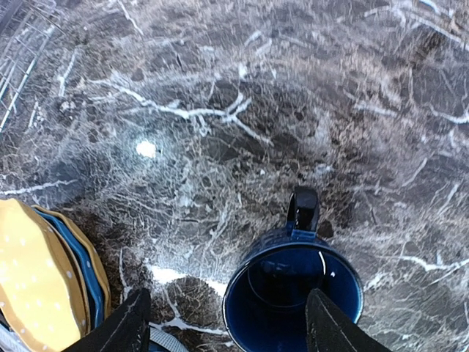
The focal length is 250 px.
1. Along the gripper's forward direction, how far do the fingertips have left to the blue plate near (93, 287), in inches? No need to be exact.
3 in
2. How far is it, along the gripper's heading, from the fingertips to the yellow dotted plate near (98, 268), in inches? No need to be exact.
4 in
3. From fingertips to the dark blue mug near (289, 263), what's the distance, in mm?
133 mm
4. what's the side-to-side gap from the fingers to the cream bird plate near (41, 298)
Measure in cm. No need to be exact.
Left by 20 cm
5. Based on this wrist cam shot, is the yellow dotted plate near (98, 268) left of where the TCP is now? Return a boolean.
True
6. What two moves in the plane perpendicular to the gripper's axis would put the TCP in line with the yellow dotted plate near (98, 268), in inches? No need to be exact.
Left by 5 in / down by 4 in
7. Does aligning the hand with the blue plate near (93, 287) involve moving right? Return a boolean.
False
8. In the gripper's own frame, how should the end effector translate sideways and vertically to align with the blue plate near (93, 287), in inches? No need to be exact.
Left by 5 in / down by 4 in
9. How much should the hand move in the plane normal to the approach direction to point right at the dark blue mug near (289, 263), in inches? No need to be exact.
Right by 2 in / down by 3 in
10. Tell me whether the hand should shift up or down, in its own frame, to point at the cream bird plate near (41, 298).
Down
